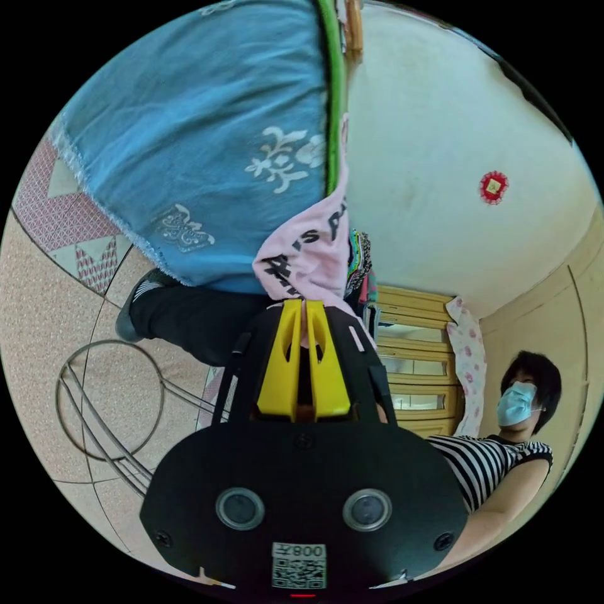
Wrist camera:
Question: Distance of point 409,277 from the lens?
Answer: About 193.1 cm from the camera.

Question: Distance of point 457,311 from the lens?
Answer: About 193.3 cm from the camera.

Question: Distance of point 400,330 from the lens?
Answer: About 196.2 cm from the camera.

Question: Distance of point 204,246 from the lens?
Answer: About 24.6 cm from the camera.

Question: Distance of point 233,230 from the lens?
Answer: About 21.1 cm from the camera.

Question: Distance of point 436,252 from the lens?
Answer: About 144.8 cm from the camera.

